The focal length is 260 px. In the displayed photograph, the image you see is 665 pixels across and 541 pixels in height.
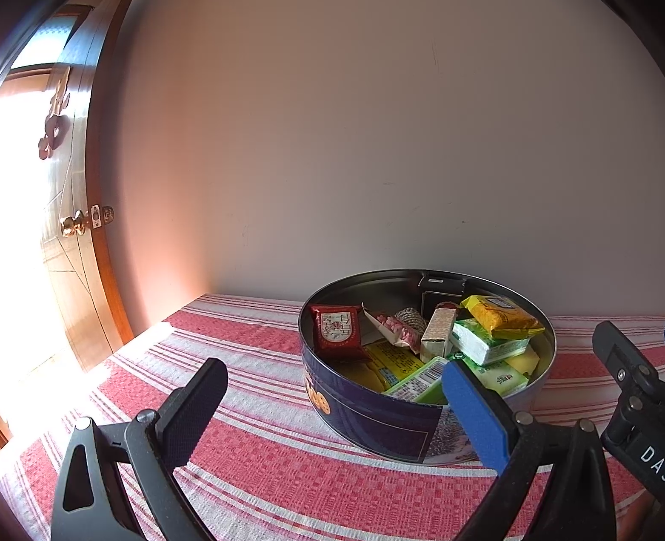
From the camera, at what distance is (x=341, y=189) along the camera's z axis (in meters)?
0.34

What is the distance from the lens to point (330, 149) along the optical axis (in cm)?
32.5

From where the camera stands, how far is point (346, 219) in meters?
0.35

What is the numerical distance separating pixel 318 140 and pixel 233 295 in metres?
0.30

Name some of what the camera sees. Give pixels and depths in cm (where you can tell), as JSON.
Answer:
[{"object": "pink-dotted wrapper", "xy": [395, 331], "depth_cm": 21.9}, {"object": "yellow packet", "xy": [499, 317], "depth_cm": 17.8}, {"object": "round blue Danisa cookie tin", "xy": [374, 414]}, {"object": "red packet", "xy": [338, 333]}, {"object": "black box", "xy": [442, 290], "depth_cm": 30.7}, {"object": "red-and-white striped tablecloth", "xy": [267, 473], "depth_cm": 13.5}]

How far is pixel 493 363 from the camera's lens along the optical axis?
18.5cm

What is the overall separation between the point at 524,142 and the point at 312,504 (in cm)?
42.0

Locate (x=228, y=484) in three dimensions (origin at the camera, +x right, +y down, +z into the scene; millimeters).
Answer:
(-71, 143, 122)

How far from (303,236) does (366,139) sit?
0.16 m

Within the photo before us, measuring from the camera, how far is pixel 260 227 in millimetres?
391

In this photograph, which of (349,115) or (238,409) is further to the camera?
(349,115)

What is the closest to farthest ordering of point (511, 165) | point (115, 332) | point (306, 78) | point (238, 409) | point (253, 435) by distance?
point (253, 435)
point (238, 409)
point (511, 165)
point (306, 78)
point (115, 332)

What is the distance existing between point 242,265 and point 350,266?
18.5cm

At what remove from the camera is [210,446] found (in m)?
0.15

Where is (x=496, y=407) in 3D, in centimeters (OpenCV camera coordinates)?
(5.6, 4.5, 6.7)

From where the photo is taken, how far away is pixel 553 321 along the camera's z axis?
0.838ft

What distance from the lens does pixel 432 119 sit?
0.893 ft

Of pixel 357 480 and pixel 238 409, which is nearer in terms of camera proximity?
pixel 357 480
